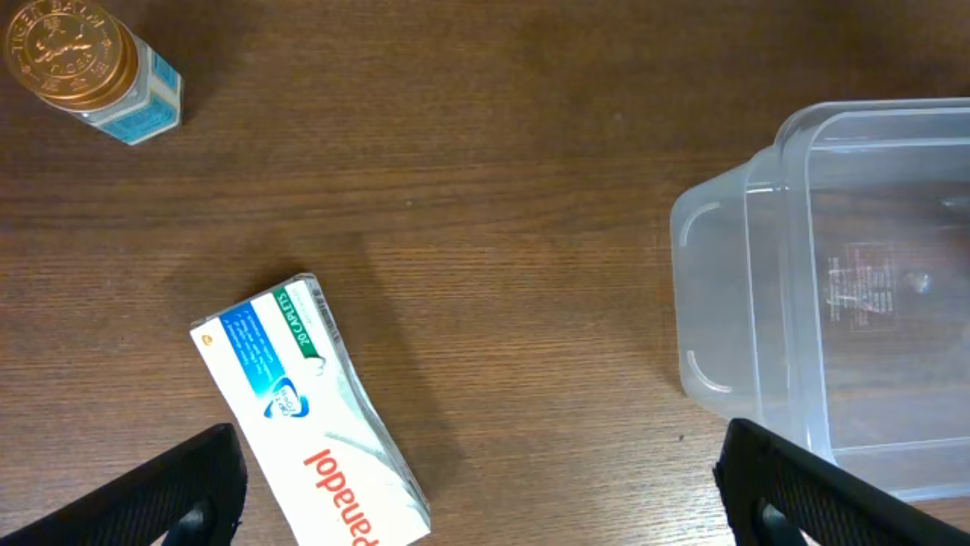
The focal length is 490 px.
Out of the white Panadol box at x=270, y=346 and the gold cap, which is closer to the end effector?
white Panadol box

